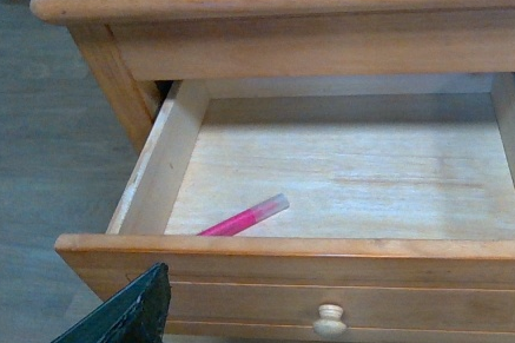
fingertips to the pink marker @ (245, 217): 13.5 in
range to the top drawer @ (350, 261) from gripper tips: 7.6 in
